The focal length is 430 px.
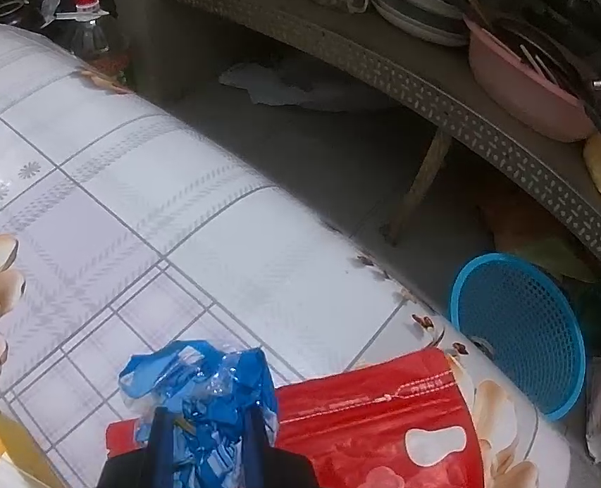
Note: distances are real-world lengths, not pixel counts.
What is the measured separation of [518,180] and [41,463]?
0.623 metres

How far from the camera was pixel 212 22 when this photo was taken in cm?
93.5

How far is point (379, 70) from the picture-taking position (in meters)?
0.615

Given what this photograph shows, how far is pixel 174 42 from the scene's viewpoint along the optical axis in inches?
34.85

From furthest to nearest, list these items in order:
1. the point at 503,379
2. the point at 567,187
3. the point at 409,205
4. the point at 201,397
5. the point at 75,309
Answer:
the point at 409,205 → the point at 567,187 → the point at 503,379 → the point at 75,309 → the point at 201,397

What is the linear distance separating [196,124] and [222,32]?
25.7 centimetres

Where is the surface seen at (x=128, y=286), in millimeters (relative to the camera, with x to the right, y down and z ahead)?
(-77, 18, 185)

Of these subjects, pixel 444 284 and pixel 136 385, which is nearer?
pixel 136 385

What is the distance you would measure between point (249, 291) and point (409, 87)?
514 mm

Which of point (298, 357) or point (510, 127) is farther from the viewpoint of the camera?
point (510, 127)

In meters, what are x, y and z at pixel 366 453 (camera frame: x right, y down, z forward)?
(0.025, 0.070, 0.136)

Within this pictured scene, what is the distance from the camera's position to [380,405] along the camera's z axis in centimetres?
14.8

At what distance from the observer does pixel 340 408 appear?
5.88 inches

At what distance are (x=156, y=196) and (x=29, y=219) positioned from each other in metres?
0.071

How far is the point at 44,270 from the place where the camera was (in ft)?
0.598

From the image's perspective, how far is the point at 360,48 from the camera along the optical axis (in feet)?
1.999

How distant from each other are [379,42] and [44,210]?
0.572m

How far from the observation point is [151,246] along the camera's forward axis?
0.200m

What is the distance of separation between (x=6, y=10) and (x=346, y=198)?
887 mm

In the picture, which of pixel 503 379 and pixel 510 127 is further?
pixel 510 127

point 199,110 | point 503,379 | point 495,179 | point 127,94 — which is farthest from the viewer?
point 199,110

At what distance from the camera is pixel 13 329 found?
0.162 metres

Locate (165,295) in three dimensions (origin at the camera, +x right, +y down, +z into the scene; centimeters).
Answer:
(-6.0, 2.2, 18.5)
